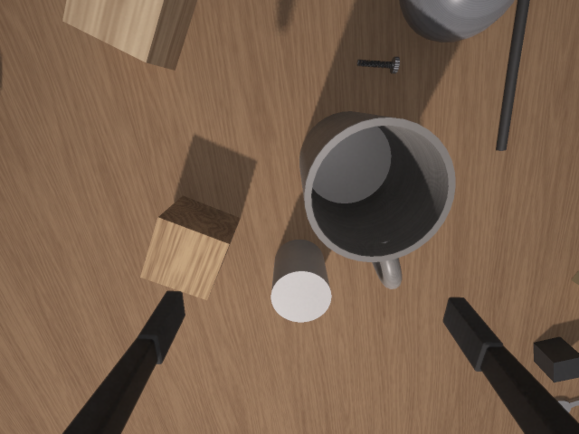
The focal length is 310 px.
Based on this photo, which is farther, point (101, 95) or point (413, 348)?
point (413, 348)

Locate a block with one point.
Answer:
(136, 26)

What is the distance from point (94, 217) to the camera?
22.6 cm

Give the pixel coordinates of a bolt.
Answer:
(381, 64)

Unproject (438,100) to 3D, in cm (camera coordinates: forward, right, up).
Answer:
(19.7, 9.6, 7.5)

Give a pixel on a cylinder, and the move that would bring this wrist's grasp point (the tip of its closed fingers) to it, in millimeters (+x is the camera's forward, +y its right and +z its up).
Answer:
(300, 282), offset (75, -2, -7)

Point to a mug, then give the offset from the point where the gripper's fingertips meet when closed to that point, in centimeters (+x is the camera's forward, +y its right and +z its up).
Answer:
[375,187], offset (9.8, 5.1, 5.4)

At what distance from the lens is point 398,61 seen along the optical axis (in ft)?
0.59

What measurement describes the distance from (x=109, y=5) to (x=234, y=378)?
28.6 centimetres

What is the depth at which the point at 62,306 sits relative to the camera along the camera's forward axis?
254mm

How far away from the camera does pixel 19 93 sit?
19.7 cm

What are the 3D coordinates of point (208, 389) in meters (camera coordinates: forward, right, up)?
(0.287, -0.076, -0.162)

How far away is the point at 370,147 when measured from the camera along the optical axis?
0.20 meters

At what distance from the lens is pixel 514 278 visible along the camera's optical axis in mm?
244

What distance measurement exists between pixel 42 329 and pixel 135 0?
0.27 m

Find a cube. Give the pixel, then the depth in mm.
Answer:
[189,247], 186 mm

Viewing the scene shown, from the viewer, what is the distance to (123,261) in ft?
0.79

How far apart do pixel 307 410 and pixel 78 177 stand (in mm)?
284

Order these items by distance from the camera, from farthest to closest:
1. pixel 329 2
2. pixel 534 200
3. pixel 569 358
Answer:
pixel 569 358
pixel 534 200
pixel 329 2

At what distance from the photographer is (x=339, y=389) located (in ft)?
0.94

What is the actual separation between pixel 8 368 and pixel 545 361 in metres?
0.47

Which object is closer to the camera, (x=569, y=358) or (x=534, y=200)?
(x=534, y=200)
